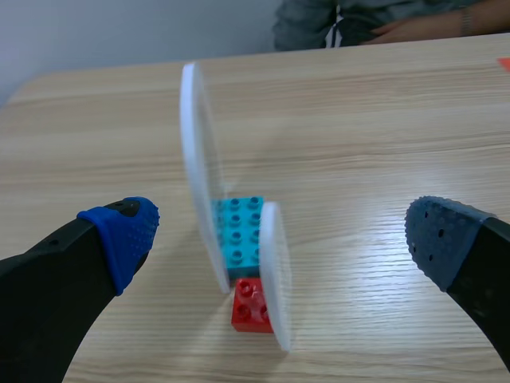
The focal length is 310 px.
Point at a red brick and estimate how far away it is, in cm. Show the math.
Pixel: (252, 308)
Edge pixels: (252, 278), (252, 331)
Size in the image = 331 - 278 = 53 px
True size ~ 3.5 cm
Distance from the camera = focal length * true size / size in the image = 310 * 3.5 / 53 = 20.5 cm
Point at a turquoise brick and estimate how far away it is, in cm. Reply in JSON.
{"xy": [240, 232], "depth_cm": 24.4}
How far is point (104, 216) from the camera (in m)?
0.09
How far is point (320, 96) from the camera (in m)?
0.38
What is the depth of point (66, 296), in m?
0.07
